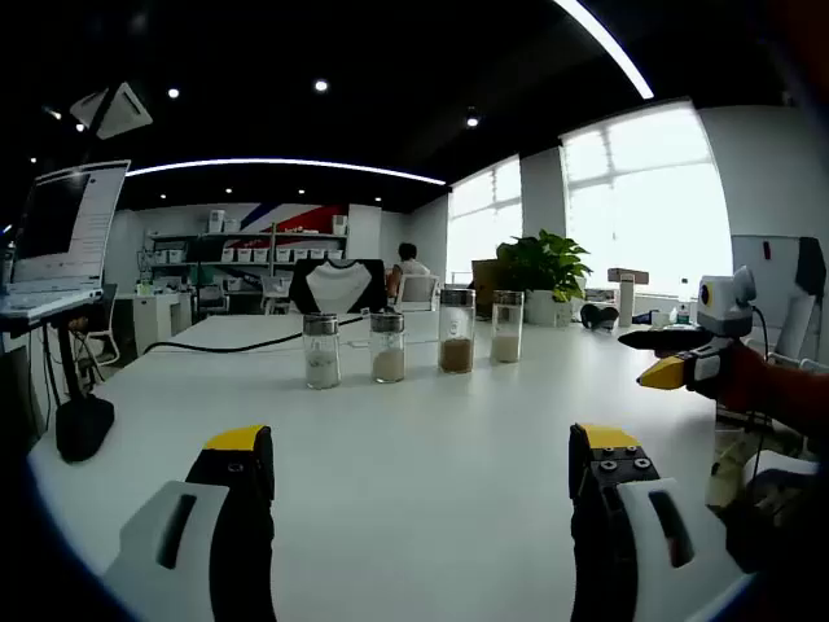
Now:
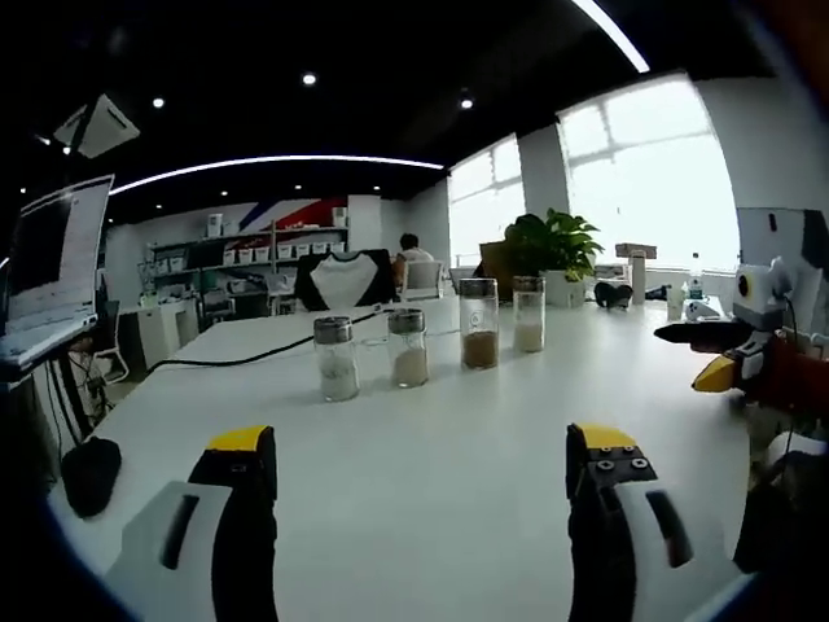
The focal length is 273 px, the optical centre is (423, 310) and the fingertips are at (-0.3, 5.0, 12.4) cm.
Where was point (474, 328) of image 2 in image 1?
[452, 335]
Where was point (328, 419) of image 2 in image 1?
[309, 403]
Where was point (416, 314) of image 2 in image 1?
[397, 315]
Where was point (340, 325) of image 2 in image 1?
[327, 319]
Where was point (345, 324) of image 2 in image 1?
[331, 319]
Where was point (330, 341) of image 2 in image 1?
[317, 333]
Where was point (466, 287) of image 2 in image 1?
[446, 295]
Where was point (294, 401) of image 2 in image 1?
[278, 385]
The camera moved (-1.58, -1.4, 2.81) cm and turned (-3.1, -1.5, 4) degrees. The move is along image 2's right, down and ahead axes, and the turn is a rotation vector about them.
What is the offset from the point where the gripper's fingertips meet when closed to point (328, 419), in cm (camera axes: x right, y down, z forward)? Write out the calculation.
Match in image 1: (309, 403)
Lens distortion: small
With the camera's turn undone = (309, 403) rotated by (3.1, 1.5, -4) degrees = (325, 393)
Parallax in y = 393 − 419 = -26 px
Pixels from centre = 393 − 310 = 83 px
Depth = (focal length × move down − pixels from centre × move ahead) / parallax = (273 × (-1.4) − 83 × 2.81) / (-26) = (-382.2 − 233.23) / (-26) = -615.43 / (-26) = 23.7 cm
Right of the camera ≈ -9.2 cm
Down from the camera ≈ 10.5 cm
Offset = (right, down, depth) − fingertips = (-9.2, 10.5, 23.7) − (-0.3, 5.0, 12.4) = (-8.9, 5.5, 11.3) cm
Is that point where the fingertips would close? no
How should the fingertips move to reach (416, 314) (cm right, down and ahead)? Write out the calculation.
Match in image 1: (397, 315)
Lens distortion: small
With the camera's turn undone = (397, 315) rotated by (3.1, 1.5, -4) degrees = (404, 302)
Parallax in x = 404 − 416 = -12 px
Pixels from centre = 404 − 423 = -19 px
Depth = (focal length × move right − pixels from centre × move ahead) / parallax = (273 × (-1.58) − (-19) × 2.81) / (-12) = (-431.34 − (-53.39)) / (-12) = -377.95 / (-12) = 31.5 cm
Right of the camera = (x − centre x) × depth / focal length = (416 − 423) × 31.5 / 273 = -0.8 cm
Down from the camera = (y − centre y) × depth / focal length = (314 − 310) × 31.5 / 273 = 0.5 cm
Offset = (right, down, depth) − fingertips = (-0.8, 0.5, 31.5) − (-0.3, 5.0, 12.4) = (-0.5, -4.5, 19.1) cm
Is that point where the fingertips would close? no
